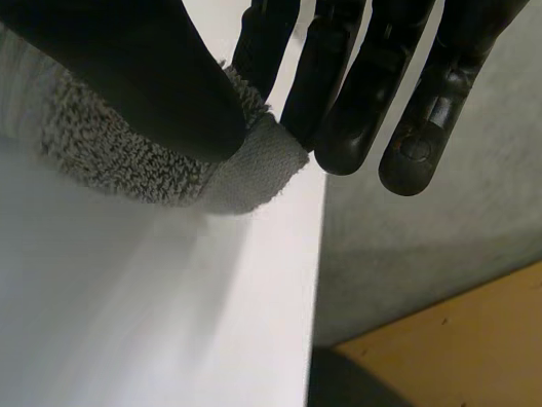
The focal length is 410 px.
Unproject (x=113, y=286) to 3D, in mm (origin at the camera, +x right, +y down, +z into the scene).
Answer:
(-74, 39, 194)

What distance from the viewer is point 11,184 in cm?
17.2

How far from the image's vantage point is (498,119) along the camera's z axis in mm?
649

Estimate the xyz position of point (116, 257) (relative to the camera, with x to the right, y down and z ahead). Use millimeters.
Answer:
(-75, 26, 201)

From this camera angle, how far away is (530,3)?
542mm

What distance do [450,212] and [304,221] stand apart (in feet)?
1.72

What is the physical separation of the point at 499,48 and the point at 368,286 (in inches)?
22.54

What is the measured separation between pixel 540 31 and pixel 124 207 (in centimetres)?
63.3

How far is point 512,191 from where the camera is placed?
28.51 inches

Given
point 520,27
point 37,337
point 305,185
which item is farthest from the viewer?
point 520,27

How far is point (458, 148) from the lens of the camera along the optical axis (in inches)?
27.29

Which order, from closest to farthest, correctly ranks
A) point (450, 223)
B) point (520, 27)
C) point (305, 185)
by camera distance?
point (305, 185) < point (520, 27) < point (450, 223)

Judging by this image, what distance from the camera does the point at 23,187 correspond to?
17.6 cm

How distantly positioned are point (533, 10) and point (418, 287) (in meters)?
0.60

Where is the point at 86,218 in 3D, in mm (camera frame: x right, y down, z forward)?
(-88, 7, 195)

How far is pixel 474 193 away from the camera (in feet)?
2.44

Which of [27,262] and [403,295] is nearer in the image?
[27,262]

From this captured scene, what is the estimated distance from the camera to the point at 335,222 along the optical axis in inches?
33.53

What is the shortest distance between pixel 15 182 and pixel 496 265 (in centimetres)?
89.2

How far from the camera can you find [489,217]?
768mm

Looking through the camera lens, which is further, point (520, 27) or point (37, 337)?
point (520, 27)

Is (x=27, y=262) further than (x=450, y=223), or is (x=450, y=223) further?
(x=450, y=223)

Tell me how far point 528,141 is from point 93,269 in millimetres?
712
